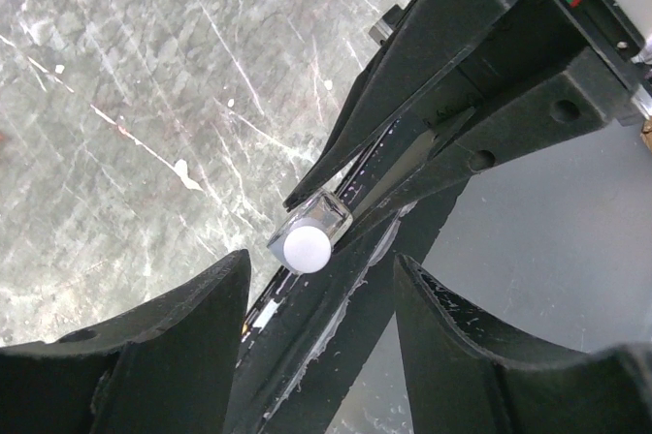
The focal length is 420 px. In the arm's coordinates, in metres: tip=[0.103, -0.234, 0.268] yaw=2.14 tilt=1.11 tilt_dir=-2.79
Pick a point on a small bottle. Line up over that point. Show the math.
Small bottle: at (302, 247)
Going straight down, the gripper lands at: (322, 260)
Offset right in the picture: about -0.011 m
Offset up in the picture: about 0.003 m
Picture right, in the arm's axes = (cos(yaw), sin(yaw)) = (cos(2.14), sin(2.14)) = (-0.539, 0.842)
Picture up, in the arm's axes = (-sin(yaw), cos(yaw)) = (-0.842, -0.539)
Move = offset right * picture right + offset up * picture up = -0.011 * (-0.539, 0.842) + 0.003 * (-0.842, -0.539) = (0.003, -0.011) m
Goal = tip + move = (0.103, -0.234) + (0.003, -0.011) = (0.106, -0.245) m
Length of the move = sqrt(0.003^2 + (-0.011)^2) = 0.011 m
Lined up before the move (within 0.02 m)? 0.011 < 0.02, so yes
